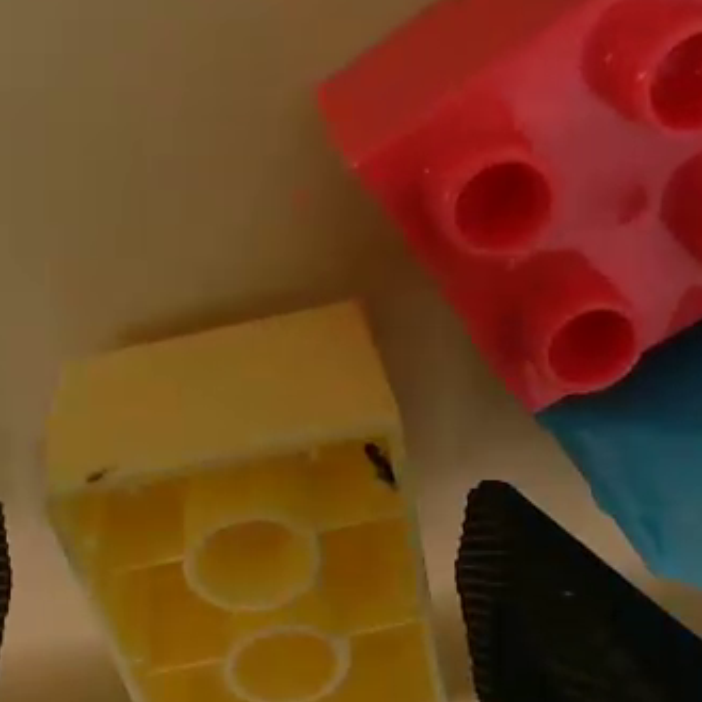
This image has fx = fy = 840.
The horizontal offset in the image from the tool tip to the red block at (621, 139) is 3.0cm right.
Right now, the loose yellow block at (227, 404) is 2.2cm from the gripper tips.
